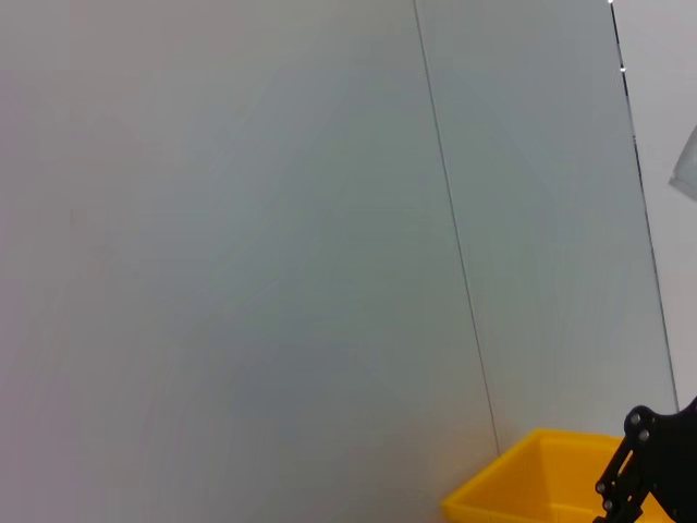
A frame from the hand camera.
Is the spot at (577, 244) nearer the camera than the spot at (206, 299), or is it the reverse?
Between the spot at (577, 244) and the spot at (206, 299), the one that comes first in depth is the spot at (206, 299).
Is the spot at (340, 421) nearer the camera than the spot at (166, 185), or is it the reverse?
Between the spot at (340, 421) and the spot at (166, 185), the one that comes first in depth is the spot at (166, 185).
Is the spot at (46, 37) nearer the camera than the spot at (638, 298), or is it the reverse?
Between the spot at (46, 37) and the spot at (638, 298), the one that comes first in depth is the spot at (46, 37).
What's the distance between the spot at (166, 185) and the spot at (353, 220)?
A string stretched from the spot at (166, 185) to the spot at (353, 220) would measure 5.4in.
